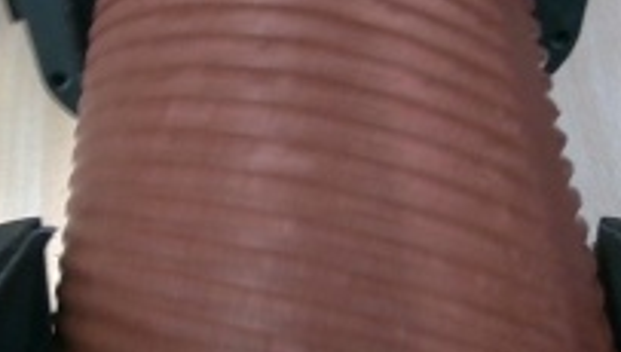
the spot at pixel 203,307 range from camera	6.5 cm
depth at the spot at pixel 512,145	7.5 cm
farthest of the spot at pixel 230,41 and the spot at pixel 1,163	the spot at pixel 1,163
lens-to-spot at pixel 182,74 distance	7.3 cm
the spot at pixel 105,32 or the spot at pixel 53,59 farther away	the spot at pixel 53,59
